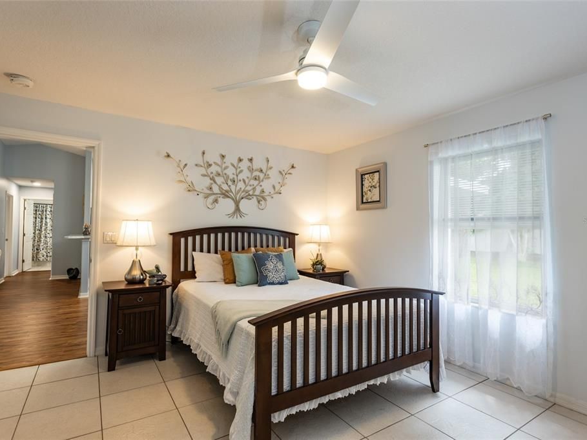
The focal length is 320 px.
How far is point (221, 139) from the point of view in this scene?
406 cm

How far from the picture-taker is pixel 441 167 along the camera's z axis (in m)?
3.34

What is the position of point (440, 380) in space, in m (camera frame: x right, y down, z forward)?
(1.23, 1.36, 2.69)

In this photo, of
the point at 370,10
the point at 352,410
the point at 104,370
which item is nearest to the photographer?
the point at 370,10

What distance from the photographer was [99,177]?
3290mm

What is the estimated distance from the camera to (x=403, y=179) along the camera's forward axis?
12.5 feet

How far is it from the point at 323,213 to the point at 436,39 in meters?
3.16

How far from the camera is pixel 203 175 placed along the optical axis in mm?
3922

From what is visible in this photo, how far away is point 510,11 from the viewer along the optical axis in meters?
1.79

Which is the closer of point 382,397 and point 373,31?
point 373,31

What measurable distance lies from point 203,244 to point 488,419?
10.3ft

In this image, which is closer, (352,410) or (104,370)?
(352,410)

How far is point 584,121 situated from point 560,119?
0.15 meters

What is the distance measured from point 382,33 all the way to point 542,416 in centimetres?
288

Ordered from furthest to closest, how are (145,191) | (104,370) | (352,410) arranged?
(145,191) > (104,370) > (352,410)

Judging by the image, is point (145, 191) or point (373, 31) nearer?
point (373, 31)

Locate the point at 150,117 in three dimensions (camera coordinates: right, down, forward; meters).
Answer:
(-1.59, -1.13, 3.49)

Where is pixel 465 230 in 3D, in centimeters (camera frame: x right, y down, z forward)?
(167, 10, 311)

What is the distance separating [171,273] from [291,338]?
2222mm

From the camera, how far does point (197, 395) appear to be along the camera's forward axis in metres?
2.50

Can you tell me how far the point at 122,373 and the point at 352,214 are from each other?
3279mm

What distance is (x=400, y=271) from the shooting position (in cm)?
383

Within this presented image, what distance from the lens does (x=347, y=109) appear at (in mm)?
3210
